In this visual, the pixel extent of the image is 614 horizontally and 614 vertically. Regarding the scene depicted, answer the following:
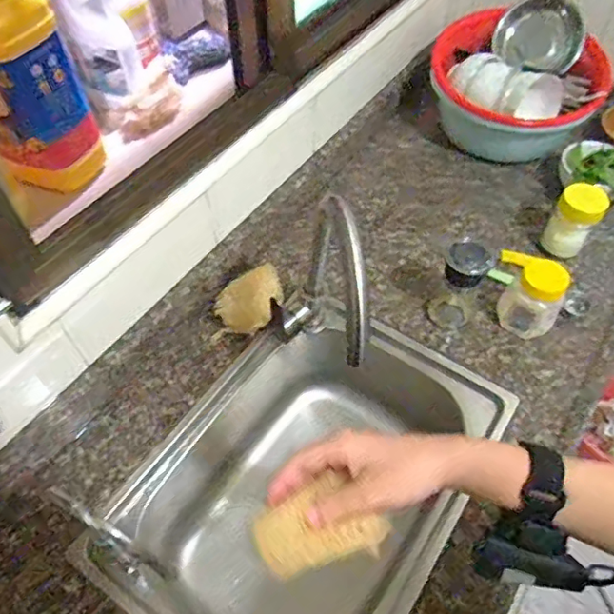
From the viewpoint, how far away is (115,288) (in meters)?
0.853

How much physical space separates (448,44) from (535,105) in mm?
195

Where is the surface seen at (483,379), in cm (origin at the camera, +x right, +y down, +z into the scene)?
(24.2, 10.0, 72.8)

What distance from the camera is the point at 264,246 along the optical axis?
0.853m

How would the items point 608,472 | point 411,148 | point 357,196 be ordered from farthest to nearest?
point 411,148, point 357,196, point 608,472

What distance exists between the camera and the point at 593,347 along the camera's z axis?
0.750 m

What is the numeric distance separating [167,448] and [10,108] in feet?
1.407

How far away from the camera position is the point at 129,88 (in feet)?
2.493

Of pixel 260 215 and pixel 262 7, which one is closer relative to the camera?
pixel 262 7

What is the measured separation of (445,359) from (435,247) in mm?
208

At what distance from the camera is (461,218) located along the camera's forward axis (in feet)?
3.021

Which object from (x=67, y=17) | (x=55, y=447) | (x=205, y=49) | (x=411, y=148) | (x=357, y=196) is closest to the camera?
(x=55, y=447)

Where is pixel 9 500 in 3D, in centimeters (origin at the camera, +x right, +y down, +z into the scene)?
(-33.1, 21.5, 58.0)

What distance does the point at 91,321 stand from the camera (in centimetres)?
82.3

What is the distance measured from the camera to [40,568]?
566 mm

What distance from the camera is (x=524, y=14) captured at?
40.37 inches

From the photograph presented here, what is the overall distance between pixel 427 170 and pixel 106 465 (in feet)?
2.432

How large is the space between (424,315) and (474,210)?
255 millimetres

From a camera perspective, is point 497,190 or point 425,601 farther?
point 497,190

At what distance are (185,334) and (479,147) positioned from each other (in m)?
0.626

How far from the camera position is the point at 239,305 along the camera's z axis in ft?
2.409

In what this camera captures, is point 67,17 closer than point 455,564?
No

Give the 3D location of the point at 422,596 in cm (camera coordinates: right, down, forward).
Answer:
(12.3, 31.1, 55.7)
